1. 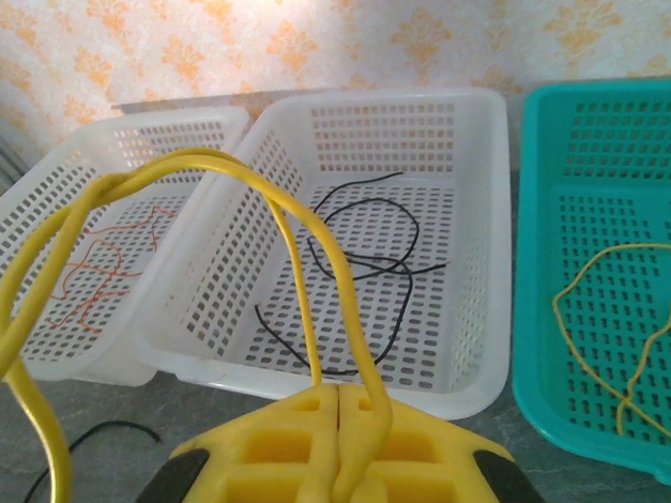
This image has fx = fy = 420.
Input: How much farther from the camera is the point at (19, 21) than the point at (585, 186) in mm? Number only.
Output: 81
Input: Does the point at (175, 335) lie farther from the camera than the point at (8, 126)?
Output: nope
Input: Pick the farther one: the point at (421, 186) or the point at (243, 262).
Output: point at (421, 186)
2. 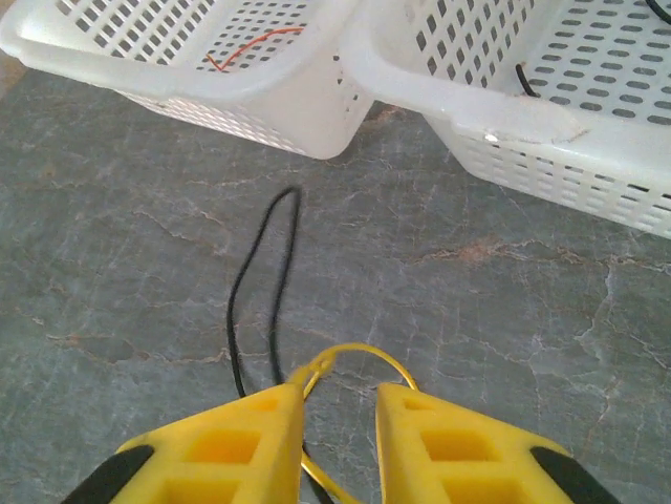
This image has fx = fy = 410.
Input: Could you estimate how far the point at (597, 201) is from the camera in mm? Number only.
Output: 171
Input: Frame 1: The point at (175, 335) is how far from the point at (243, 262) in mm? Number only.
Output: 105
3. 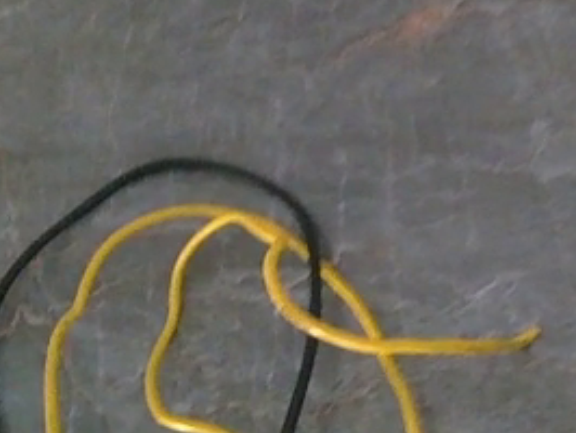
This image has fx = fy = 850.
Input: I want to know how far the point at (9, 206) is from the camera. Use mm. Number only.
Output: 296
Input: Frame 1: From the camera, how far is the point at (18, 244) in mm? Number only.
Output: 469
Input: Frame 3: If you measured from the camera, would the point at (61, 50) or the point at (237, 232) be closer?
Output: point at (237, 232)
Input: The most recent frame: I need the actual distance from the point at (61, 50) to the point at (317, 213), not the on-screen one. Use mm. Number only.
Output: 122
